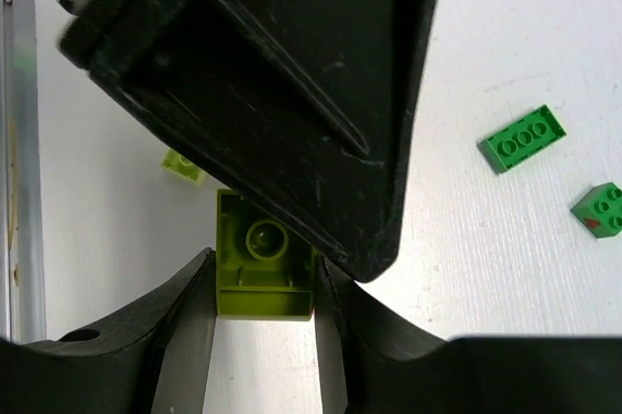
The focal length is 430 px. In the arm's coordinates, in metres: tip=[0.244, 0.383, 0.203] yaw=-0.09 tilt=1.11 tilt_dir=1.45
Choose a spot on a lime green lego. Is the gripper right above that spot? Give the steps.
Lime green lego: pixel (265, 255)
Going straight down, the gripper lands at: (266, 259)
Error right in the image: about -0.001 m
Error up in the image: about 0.000 m
Image right, in the arm's axes = (cos(yaw), sin(yaw)) = (cos(-0.09), sin(-0.09)) = (0.996, -0.090)
Image up, in the arm's axes = (-sin(yaw), cos(yaw)) = (0.090, 0.996)
Move = error right * image right + error up * image up = -0.001 * (0.996, -0.090) + 0.000 * (0.090, 0.996) = (-0.001, 0.000) m
Target = tip + move = (0.244, 0.383) + (-0.001, 0.000) = (0.243, 0.383) m
Distance to move = sqrt((-0.001)^2 + 0.000^2) = 0.001 m
Lined up (within 0.02 m)? 0.001 < 0.02, so yes
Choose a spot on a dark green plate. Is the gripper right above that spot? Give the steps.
Dark green plate: pixel (524, 138)
Going straight down, the gripper lands at: (266, 259)
Error right in the image: about 0.218 m
Error up in the image: about 0.122 m
Image right, in the arm's axes = (cos(yaw), sin(yaw)) = (cos(-0.09), sin(-0.09)) = (0.996, -0.090)
Image up, in the arm's axes = (-sin(yaw), cos(yaw)) = (0.090, 0.996)
Move = error right * image right + error up * image up = 0.218 * (0.996, -0.090) + 0.122 * (0.090, 0.996) = (0.228, 0.102) m
Target = tip + move = (0.244, 0.383) + (0.228, 0.102) = (0.472, 0.485) m
Distance to move = sqrt(0.228^2 + 0.102^2) = 0.250 m
Lined up (within 0.02 m)? 0.250 >= 0.02, so no
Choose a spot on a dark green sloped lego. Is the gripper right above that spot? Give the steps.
Dark green sloped lego: pixel (605, 210)
Going straight down, the gripper lands at: (266, 259)
Error right in the image: about 0.270 m
Error up in the image: about 0.059 m
Image right, in the arm's axes = (cos(yaw), sin(yaw)) = (cos(-0.09), sin(-0.09)) = (0.996, -0.090)
Image up, in the arm's axes = (-sin(yaw), cos(yaw)) = (0.090, 0.996)
Move = error right * image right + error up * image up = 0.270 * (0.996, -0.090) + 0.059 * (0.090, 0.996) = (0.274, 0.034) m
Target = tip + move = (0.244, 0.383) + (0.274, 0.034) = (0.518, 0.417) m
Distance to move = sqrt(0.274^2 + 0.034^2) = 0.276 m
Lined up (within 0.02 m)? 0.276 >= 0.02, so no
